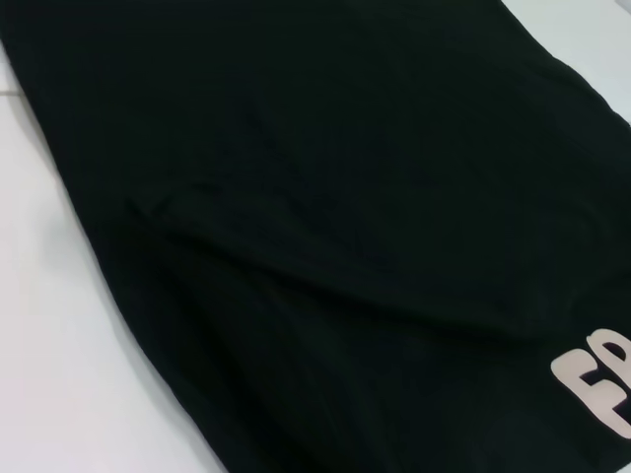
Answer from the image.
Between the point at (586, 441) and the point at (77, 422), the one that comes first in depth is the point at (77, 422).
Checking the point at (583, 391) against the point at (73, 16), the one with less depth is the point at (583, 391).
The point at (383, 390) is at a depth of 0.26 m.
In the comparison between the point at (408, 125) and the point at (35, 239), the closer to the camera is the point at (35, 239).
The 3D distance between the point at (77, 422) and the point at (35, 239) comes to 0.08 m.
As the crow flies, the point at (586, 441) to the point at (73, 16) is 0.35 m.
